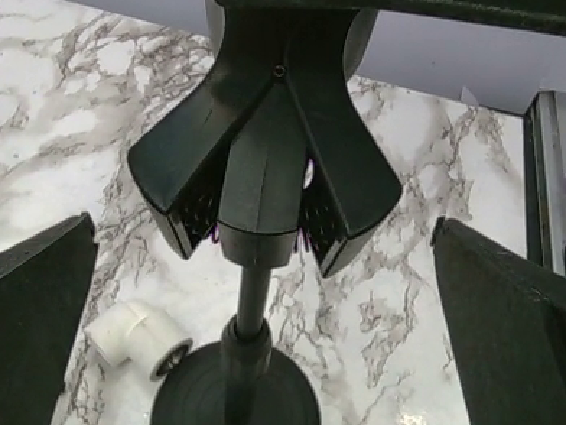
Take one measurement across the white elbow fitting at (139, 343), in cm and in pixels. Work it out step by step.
Real span ≈ 5.6 cm
Edge pixels: (110, 309), (165, 373)
Span in the image = sqrt((165 - 110)^2 + (373 - 309)^2) = 84 px
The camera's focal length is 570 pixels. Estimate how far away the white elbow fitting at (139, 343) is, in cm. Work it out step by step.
Distance from the camera = focal length * real span / span in the image = 570 * 5.6 / 84 = 38.0 cm
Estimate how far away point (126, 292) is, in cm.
42.2
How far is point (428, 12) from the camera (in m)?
0.09
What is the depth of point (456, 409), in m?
0.39
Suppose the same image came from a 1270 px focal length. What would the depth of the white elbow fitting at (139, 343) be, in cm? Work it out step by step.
Distance from the camera = focal length * real span / span in the image = 1270 * 5.6 / 84 = 84.7 cm
